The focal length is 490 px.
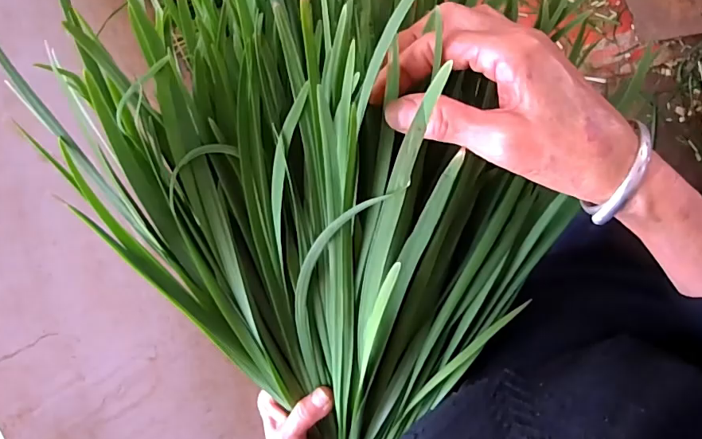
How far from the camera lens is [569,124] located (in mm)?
190

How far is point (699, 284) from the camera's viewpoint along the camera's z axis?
224mm

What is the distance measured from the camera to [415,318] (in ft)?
1.04

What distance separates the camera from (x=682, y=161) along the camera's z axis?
106.1cm

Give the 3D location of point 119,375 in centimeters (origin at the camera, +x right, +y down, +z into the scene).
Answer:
(-44.4, 28.1, 81.3)

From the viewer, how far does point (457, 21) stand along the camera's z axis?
0.744ft

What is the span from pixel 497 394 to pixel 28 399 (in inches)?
28.50

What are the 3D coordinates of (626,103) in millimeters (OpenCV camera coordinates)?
(690, -310, 1076)

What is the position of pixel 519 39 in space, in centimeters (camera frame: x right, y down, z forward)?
(7.2, -8.1, 19.6)

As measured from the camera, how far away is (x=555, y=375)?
0.26 metres

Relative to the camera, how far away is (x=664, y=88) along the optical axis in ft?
3.39

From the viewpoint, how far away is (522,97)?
0.20m

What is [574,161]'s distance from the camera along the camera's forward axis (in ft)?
0.62
